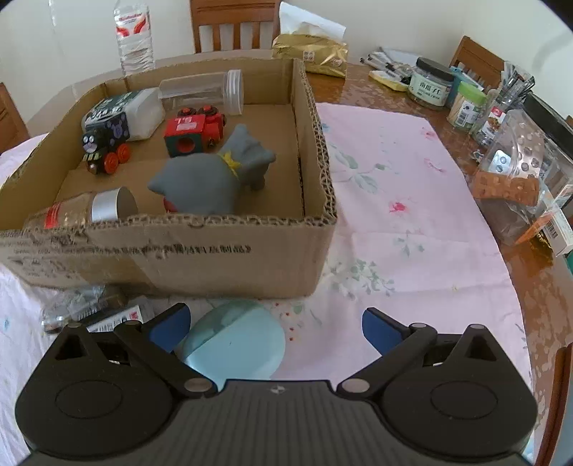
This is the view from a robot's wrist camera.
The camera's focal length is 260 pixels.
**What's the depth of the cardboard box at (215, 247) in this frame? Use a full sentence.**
The cardboard box at (215, 247) appears at a camera distance of 0.112 metres.

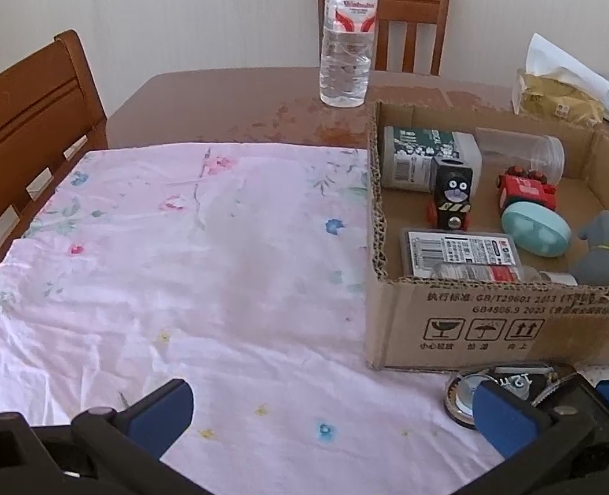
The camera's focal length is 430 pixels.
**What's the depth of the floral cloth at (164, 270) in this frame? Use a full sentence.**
The floral cloth at (164, 270) appears at a camera distance of 0.307 metres.

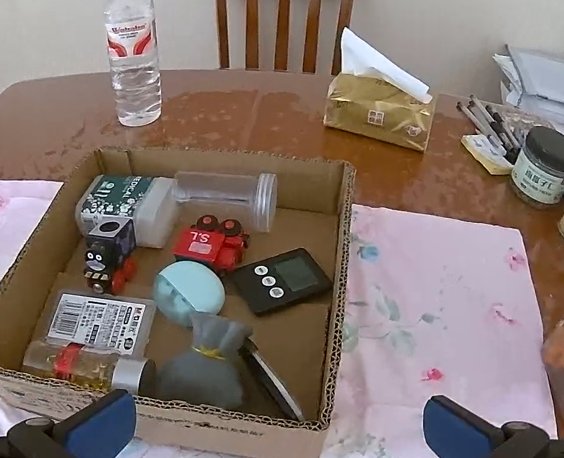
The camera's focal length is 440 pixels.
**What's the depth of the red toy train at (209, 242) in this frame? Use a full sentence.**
The red toy train at (209, 242) appears at a camera distance of 0.359 metres.

